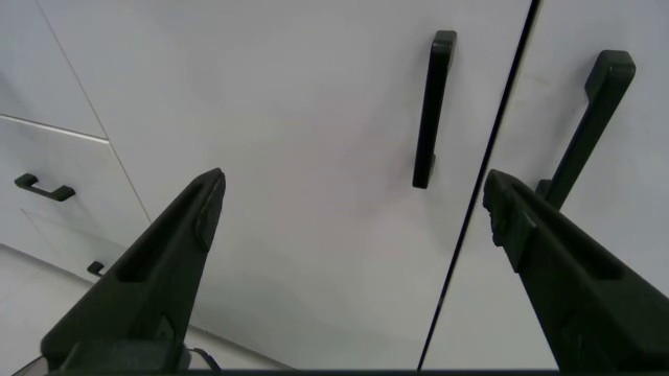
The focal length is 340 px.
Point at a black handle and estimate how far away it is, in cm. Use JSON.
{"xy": [444, 40], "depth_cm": 18.0}
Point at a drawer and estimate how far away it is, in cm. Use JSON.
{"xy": [68, 158], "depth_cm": 46.0}
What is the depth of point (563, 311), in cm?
8.2
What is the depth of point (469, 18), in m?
0.18
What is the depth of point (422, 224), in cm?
28.7
